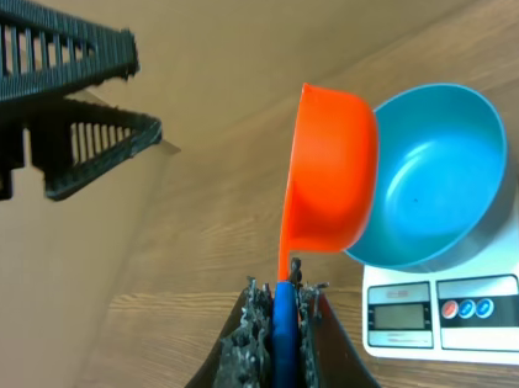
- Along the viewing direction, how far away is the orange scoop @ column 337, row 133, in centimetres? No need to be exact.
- 12 cm
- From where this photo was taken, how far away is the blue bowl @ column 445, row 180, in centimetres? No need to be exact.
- 37 cm
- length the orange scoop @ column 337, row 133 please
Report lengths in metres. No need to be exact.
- 0.05 m
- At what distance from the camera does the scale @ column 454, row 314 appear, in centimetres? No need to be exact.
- 33 cm
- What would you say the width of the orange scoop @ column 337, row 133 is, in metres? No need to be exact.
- 0.03 m
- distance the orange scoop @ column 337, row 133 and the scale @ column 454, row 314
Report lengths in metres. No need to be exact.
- 0.27 m
